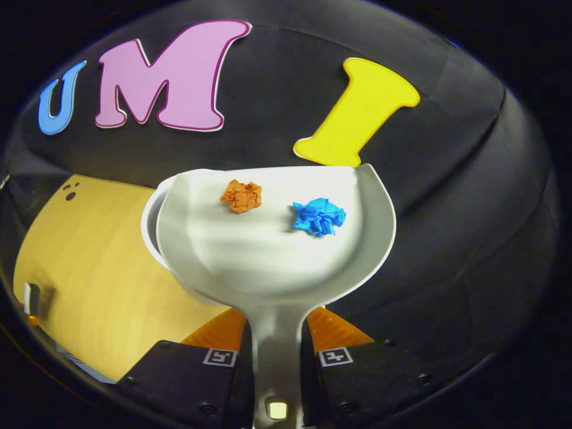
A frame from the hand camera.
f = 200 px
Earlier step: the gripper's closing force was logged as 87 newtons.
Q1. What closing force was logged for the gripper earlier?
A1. 87 newtons

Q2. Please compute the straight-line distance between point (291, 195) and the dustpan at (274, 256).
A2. 6.4 cm

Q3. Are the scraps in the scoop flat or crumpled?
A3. Crumpled

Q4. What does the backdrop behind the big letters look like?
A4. It is a dark, black surface that looks like fabric with some creases.

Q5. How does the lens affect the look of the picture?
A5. It is a wide fisheye view with curved, dark edges around the frame.

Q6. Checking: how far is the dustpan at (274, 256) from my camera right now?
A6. 15.0 cm

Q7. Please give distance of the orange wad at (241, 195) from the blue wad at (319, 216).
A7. 7.2 cm

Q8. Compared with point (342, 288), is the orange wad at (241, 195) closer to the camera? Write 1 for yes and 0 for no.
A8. 0

